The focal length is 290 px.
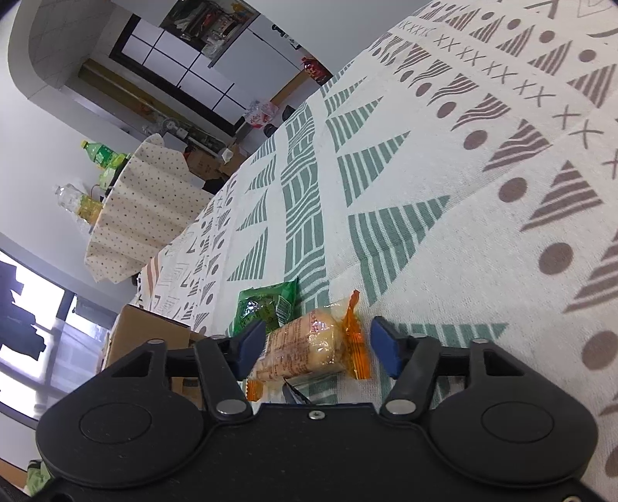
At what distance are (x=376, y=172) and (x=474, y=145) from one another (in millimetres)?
80

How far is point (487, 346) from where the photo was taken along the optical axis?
7.8cm

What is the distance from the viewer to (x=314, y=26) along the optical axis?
98.1cm

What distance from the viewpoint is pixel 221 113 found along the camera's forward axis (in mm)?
2901

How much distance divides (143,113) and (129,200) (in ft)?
8.805

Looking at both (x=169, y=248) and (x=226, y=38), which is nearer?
(x=169, y=248)

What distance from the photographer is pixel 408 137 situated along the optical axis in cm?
20.0

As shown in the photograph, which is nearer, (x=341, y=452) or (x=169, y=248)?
(x=341, y=452)

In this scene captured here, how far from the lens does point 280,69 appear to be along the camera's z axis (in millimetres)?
2139

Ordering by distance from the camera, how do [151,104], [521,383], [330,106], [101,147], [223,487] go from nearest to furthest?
[223,487] → [521,383] → [330,106] → [101,147] → [151,104]

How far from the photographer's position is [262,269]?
0.922 ft

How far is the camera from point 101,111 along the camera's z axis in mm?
2032

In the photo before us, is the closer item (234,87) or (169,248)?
(169,248)

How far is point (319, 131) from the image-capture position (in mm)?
328

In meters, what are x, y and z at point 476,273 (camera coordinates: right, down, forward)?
(0.075, 0.009, 0.122)

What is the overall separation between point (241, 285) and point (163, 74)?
331.5cm

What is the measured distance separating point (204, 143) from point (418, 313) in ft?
10.849

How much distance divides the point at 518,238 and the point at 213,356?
13.5 cm

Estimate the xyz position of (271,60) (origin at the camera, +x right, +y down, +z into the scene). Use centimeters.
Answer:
(-39.6, -167.2, 205.5)

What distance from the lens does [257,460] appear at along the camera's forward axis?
4.2cm

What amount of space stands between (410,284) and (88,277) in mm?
1886

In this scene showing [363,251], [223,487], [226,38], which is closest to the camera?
[223,487]

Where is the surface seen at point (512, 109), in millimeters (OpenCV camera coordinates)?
(124, -92, 135)
